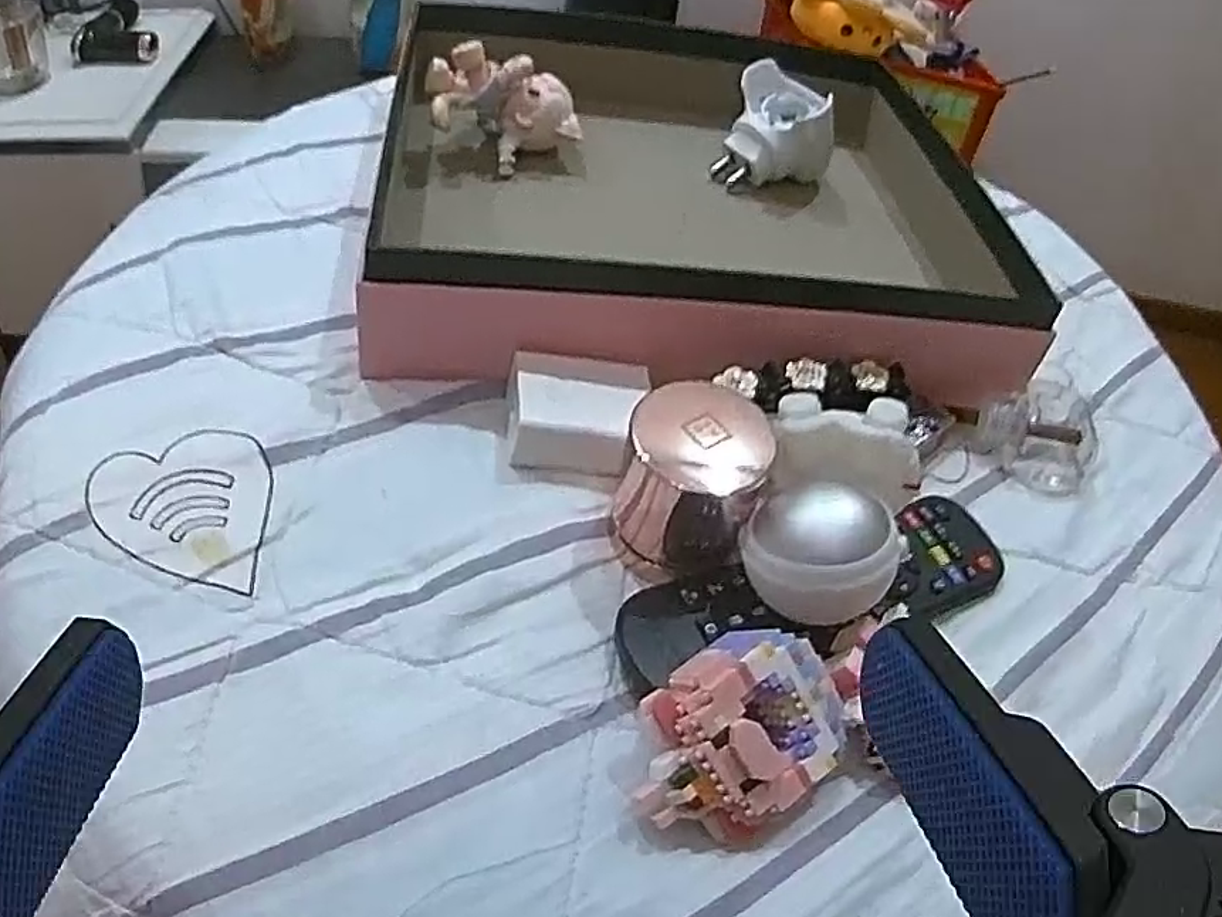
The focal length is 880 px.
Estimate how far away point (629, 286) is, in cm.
29.7
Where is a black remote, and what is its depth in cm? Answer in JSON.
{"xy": [951, 564], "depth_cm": 27.0}
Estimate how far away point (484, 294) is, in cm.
29.8
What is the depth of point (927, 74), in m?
1.034
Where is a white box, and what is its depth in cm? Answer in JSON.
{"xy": [565, 403], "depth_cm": 29.6}
